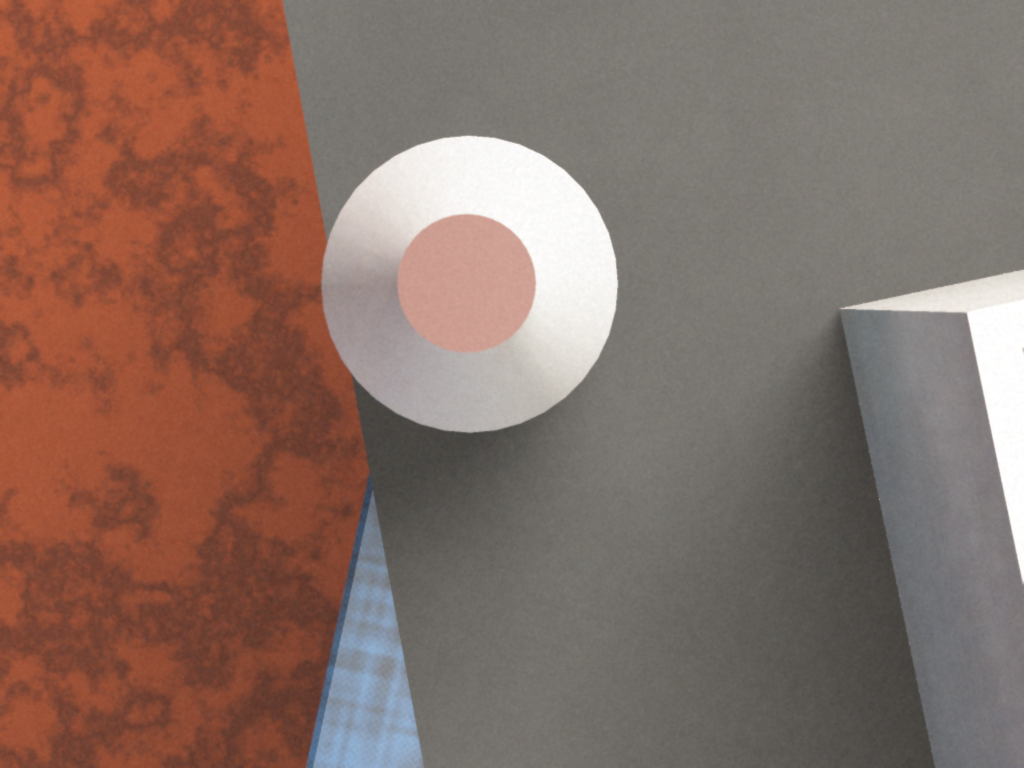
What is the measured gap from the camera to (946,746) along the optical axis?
774 mm

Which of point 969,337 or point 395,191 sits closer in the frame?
point 969,337

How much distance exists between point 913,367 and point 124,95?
0.92m

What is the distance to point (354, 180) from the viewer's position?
0.80 m

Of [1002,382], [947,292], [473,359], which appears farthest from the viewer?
[947,292]

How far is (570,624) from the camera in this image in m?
0.81

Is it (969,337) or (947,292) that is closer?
(969,337)

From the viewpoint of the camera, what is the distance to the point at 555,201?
662 mm

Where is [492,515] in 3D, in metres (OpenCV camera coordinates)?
(-0.005, 0.037, 0.807)

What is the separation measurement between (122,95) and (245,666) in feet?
1.03

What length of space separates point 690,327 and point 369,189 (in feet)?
0.53

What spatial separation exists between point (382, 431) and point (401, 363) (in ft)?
0.50

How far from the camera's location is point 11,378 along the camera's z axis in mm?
1543

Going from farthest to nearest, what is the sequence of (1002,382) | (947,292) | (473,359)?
(947,292), (473,359), (1002,382)

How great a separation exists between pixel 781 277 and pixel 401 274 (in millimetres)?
213

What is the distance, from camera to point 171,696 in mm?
1549

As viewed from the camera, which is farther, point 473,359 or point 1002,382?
point 473,359

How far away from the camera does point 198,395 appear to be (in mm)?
1544

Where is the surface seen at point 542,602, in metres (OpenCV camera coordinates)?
(0.009, 0.062, 0.808)

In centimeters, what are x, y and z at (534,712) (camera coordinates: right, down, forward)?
(0.6, 9.3, 80.9)

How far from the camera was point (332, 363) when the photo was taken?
5.066 ft

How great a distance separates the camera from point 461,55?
804 mm

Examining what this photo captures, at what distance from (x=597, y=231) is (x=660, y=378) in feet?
0.47
